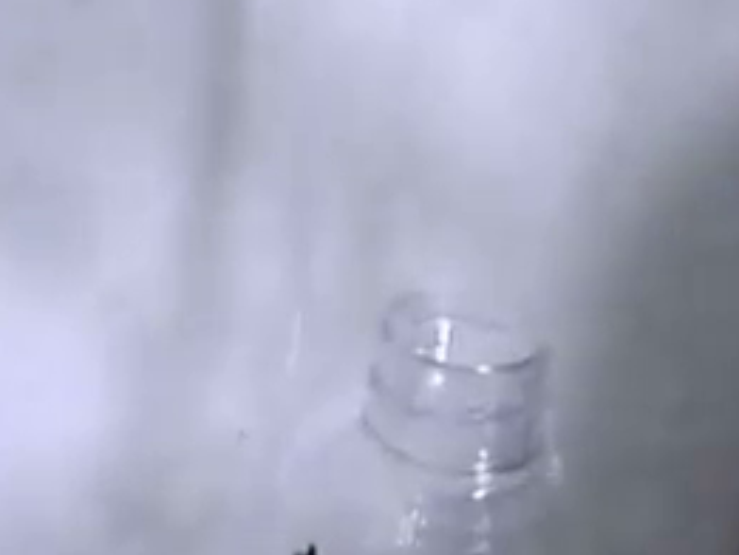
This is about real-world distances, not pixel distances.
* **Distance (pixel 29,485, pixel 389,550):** 47 mm
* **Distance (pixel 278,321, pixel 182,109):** 27 mm
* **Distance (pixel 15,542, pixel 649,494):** 84 mm
